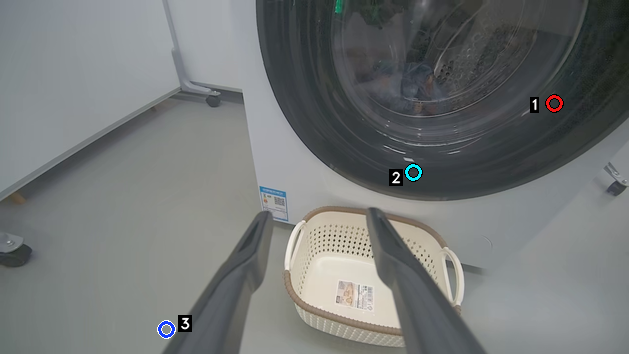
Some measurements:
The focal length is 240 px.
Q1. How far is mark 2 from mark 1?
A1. About 20.0 centimeters apart.

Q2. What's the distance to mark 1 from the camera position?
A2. Estimated at 30.0 centimeters.

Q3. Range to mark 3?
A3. It's roughly 40.6 centimeters from the lens.

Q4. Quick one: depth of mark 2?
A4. About 41.5 centimeters from the camera.

